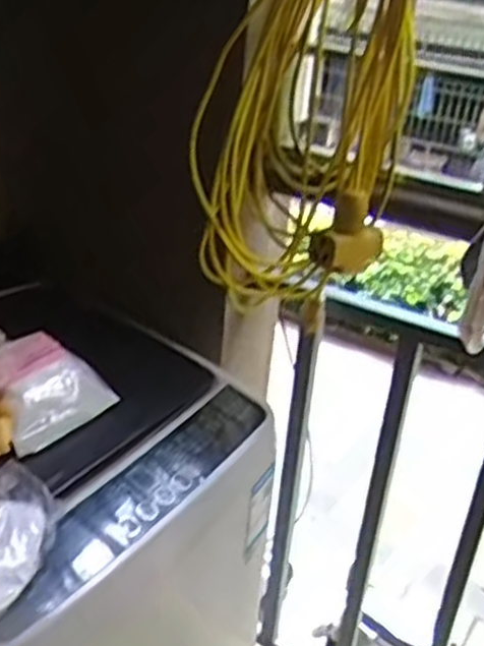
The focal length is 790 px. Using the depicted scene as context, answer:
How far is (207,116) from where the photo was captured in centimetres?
92.2

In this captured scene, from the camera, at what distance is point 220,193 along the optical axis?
35.87 inches

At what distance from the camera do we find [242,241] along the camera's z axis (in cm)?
93.0

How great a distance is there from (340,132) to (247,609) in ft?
2.541

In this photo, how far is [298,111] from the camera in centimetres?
95.5

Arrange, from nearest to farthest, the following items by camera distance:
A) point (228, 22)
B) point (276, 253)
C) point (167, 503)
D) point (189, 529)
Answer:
1. point (167, 503)
2. point (228, 22)
3. point (276, 253)
4. point (189, 529)

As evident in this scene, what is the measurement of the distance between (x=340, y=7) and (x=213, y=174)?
221mm

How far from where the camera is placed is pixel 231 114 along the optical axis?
0.920m

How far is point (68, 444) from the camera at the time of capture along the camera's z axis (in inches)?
34.08

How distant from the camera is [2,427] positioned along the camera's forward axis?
0.788 m

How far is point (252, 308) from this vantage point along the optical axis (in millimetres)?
1055

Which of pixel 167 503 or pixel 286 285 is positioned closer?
pixel 167 503

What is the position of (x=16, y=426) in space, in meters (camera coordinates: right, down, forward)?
(-0.230, 0.106, 0.797)

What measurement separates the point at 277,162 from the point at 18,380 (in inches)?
15.57

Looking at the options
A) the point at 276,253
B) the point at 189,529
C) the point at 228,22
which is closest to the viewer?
the point at 228,22

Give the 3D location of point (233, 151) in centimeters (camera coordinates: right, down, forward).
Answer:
(-1.1, -19.5, 92.3)

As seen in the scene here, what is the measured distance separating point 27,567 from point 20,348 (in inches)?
10.90

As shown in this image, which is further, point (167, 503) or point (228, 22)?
point (228, 22)

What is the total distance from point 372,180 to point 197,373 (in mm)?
338

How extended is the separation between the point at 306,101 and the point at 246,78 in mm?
75

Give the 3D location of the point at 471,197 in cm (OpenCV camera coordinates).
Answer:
(24.5, -13.3, 87.5)

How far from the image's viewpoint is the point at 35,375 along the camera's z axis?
0.850m

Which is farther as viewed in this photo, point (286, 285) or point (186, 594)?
point (186, 594)
